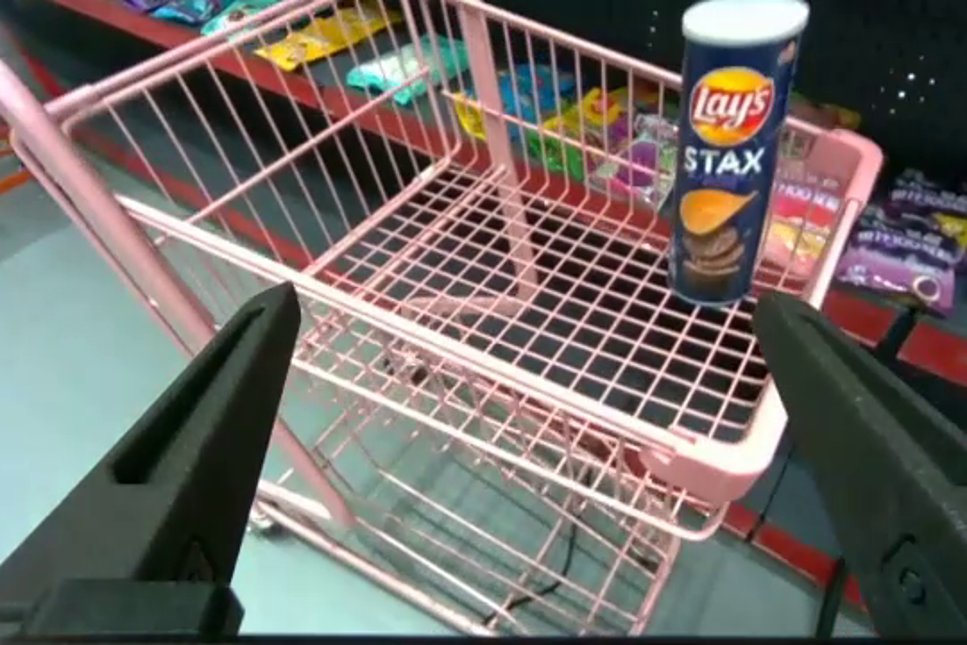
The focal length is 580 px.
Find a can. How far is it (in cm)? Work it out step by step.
Pixel: (744, 33)
Edges: (678, 148), (777, 154)
Span in pixels = √((777 − 678)² + (154 − 148)²) = 99 px
Physical span ≈ 6.1 cm
Distance = focal length × physical span ÷ span in pixels = 580 × 6.1 ÷ 99 = 35.7 cm
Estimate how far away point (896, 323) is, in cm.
59.1
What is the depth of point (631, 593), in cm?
89.0
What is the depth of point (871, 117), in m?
0.745
